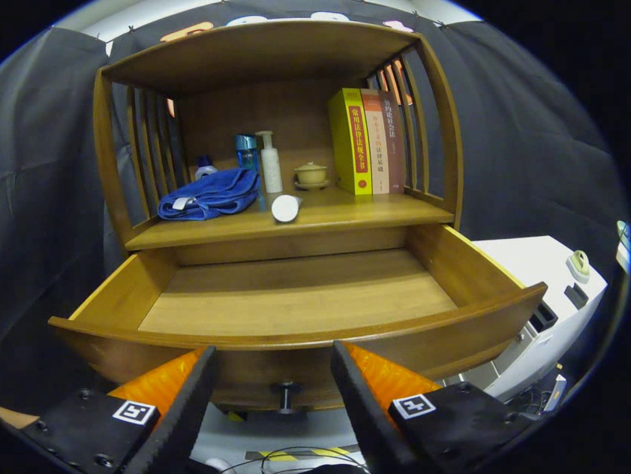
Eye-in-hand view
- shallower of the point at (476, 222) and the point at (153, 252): the point at (153, 252)
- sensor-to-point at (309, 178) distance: 59.2 cm
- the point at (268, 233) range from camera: 35.3 cm
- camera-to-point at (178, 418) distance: 5.7 cm
